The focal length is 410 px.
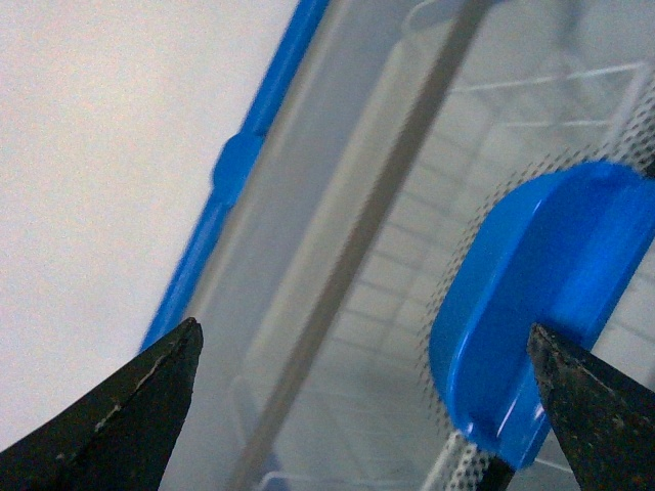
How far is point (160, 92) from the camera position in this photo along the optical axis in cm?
42.9

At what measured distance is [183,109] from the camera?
17.34 inches

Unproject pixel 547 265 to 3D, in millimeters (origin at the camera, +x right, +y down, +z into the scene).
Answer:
(55, 3, 102)

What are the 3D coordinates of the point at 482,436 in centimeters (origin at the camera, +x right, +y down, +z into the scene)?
(4.0, 4.7, 10.3)

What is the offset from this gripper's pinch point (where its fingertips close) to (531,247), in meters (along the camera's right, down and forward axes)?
(0.041, -0.022, -0.003)

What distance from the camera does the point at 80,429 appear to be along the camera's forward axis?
0.207ft

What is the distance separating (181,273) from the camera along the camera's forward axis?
0.474 metres

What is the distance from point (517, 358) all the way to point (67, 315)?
0.493 meters

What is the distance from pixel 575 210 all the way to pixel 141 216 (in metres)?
0.446

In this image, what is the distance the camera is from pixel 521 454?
10.0 cm

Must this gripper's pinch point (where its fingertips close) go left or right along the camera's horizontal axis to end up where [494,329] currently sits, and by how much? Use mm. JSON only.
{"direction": "right", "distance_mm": 32}

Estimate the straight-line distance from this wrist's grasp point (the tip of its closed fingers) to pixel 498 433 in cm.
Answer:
4.4

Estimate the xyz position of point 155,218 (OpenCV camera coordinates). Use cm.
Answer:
(-19.4, -3.7, 46.0)

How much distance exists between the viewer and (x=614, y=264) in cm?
9.9

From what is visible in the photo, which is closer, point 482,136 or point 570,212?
point 570,212

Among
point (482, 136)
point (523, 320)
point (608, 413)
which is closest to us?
point (608, 413)

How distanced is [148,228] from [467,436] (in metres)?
0.436

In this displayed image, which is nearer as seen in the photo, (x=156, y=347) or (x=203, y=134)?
(x=156, y=347)

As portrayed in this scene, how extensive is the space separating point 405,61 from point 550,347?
433mm

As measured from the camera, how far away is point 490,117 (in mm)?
415

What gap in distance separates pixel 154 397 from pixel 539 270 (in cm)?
9.2

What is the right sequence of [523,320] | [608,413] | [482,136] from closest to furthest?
1. [608,413]
2. [523,320]
3. [482,136]

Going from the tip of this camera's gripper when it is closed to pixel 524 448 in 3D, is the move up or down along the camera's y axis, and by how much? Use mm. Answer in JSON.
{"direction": "down", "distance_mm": 28}

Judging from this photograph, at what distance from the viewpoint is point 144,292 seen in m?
0.478

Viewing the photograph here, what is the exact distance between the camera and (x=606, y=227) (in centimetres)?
10.3

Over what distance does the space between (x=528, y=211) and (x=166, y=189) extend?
429 mm

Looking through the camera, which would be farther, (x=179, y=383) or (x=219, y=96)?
(x=219, y=96)
